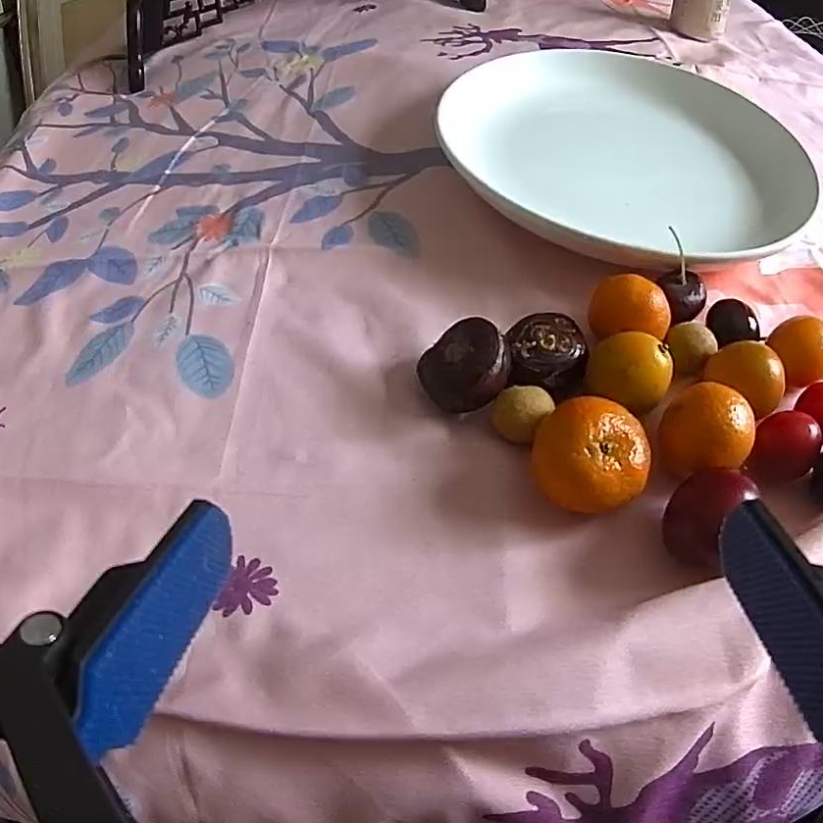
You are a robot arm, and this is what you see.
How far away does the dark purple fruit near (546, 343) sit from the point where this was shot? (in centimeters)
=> 25.8 cm
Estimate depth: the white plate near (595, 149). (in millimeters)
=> 391 mm
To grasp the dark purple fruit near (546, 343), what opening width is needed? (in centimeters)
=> 3.3 cm
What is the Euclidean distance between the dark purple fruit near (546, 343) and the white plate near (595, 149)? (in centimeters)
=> 19.2 cm
